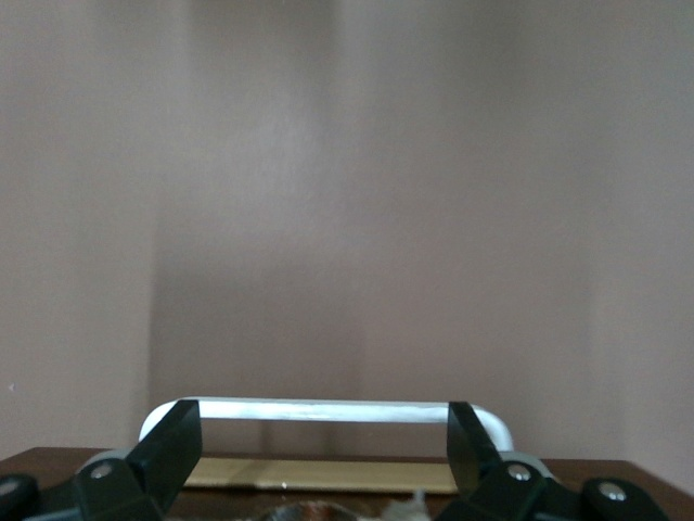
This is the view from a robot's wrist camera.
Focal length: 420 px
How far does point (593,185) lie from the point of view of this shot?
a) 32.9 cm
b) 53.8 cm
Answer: a
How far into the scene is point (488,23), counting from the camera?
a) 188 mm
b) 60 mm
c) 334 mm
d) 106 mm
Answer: c
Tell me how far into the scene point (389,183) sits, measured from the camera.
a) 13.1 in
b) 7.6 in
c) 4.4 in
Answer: a
